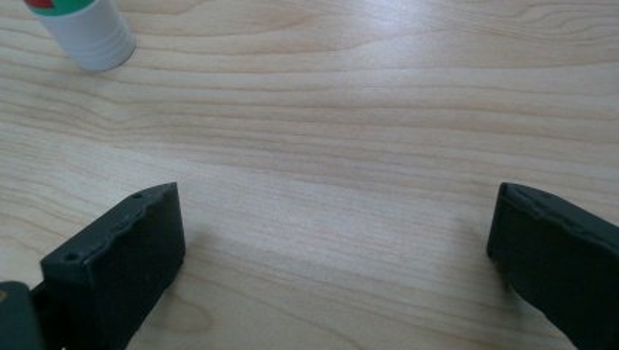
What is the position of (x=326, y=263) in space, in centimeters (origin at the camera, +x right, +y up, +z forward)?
(0.5, -2.7, 9.6)

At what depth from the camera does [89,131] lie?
0.385 feet

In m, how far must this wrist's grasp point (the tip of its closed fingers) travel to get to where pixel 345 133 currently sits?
0.023

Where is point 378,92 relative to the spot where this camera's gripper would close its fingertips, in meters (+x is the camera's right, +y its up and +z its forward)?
(0.019, 0.039, 0.014)

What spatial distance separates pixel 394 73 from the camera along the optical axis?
130 millimetres

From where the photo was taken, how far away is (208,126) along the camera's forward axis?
118mm

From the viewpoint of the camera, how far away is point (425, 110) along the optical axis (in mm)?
122

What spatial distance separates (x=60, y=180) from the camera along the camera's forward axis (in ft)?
0.356

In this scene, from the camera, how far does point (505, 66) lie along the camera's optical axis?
13.2 centimetres

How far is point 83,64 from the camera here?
0.422 ft

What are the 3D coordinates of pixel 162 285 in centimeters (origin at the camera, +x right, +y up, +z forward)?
(-3.5, -2.6, 7.5)

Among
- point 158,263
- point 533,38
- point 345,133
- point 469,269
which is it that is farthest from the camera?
point 533,38

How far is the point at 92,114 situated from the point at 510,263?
0.481 feet

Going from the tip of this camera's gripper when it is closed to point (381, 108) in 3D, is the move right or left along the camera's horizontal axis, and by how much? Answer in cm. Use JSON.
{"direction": "right", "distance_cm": 1.9}

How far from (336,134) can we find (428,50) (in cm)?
6.0

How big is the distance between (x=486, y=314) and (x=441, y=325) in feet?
0.045

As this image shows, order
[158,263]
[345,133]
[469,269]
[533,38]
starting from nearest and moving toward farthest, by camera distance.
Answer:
[158,263], [469,269], [345,133], [533,38]

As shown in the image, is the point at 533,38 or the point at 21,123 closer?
the point at 21,123

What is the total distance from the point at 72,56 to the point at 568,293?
0.174 m

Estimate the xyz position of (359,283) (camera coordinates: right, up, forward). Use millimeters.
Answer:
(15, -32, 93)

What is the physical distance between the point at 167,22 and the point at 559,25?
17.9 centimetres

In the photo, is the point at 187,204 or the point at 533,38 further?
the point at 533,38

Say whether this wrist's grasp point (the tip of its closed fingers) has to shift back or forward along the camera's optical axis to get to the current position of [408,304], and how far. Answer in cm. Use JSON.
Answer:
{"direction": "back", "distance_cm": 2.2}

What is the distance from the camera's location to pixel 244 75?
0.130m

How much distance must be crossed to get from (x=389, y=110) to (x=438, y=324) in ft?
0.246

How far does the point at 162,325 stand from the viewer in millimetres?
88

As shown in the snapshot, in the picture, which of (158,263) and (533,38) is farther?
(533,38)
